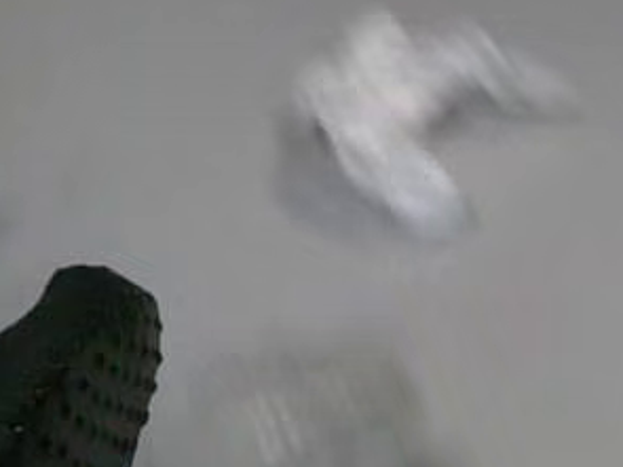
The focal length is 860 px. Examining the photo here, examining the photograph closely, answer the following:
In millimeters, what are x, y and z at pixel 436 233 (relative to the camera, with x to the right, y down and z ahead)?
(35, 0, 235)

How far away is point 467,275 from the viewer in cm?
22.1

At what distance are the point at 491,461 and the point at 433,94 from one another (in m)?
0.12

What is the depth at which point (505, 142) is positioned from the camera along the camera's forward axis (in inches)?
10.47

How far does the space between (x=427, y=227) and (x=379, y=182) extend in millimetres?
18

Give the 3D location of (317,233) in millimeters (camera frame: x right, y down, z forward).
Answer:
(2, 0, 243)

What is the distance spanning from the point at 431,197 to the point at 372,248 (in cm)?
2.6

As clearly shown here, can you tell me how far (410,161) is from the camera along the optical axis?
251 millimetres

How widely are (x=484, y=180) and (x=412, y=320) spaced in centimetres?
6.2

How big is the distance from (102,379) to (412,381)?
121 millimetres

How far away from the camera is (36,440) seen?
7.0cm

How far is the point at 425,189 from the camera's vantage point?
246 millimetres

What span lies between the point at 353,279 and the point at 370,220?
2.4cm

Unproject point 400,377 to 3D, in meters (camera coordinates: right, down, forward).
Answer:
(0.021, 0.034, 0.197)

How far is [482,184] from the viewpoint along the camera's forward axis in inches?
9.85

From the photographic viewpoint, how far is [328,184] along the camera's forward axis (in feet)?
0.85

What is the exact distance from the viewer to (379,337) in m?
0.21

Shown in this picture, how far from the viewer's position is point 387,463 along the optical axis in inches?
7.07
